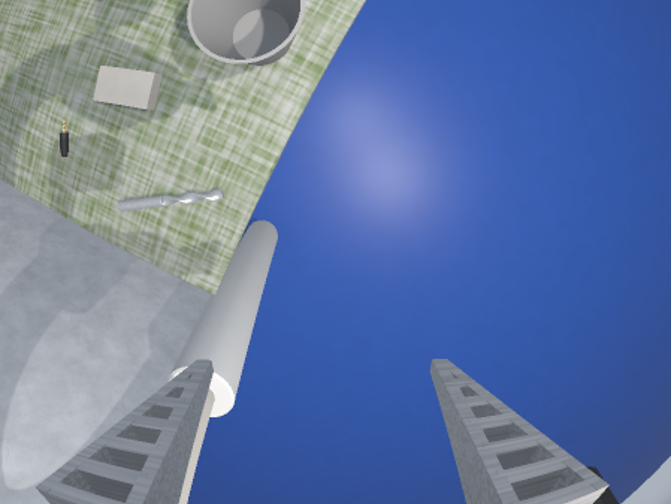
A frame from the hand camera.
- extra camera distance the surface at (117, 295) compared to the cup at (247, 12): 478 mm.
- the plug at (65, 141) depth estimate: 291 mm.
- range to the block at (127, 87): 273 mm.
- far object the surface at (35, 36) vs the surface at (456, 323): The surface at (456, 323).
